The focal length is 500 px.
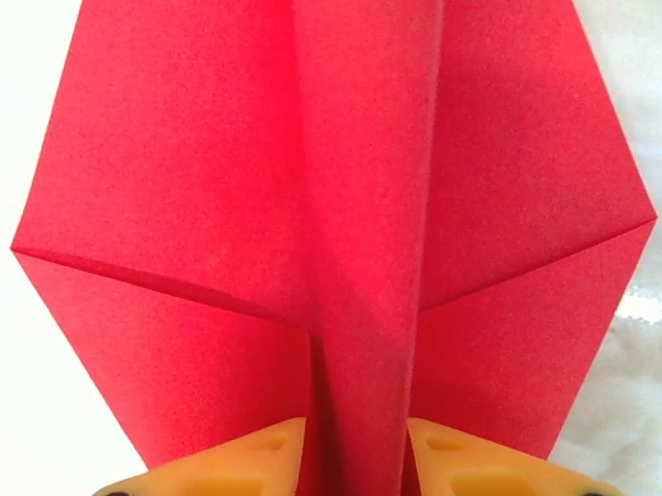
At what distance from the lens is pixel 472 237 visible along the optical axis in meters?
0.088

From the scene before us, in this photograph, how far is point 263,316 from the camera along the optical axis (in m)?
0.093

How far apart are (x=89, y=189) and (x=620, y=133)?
0.313ft

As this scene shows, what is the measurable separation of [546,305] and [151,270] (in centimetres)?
7.2

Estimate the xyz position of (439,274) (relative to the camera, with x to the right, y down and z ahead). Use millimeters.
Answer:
(19, 5, 89)

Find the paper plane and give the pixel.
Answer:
(328, 170)

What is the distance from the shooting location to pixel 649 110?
85 mm

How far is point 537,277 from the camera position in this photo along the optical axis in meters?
0.087

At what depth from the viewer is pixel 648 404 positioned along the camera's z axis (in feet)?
0.287

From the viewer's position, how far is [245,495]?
0.070 m

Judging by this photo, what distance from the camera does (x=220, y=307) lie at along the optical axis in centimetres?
9.3

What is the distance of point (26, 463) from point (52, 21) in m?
0.084

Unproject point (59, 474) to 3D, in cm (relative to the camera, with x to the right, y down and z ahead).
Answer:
(-5.2, 4.4, 9.8)

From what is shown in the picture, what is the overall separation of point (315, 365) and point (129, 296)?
36 millimetres

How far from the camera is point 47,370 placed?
0.097 meters
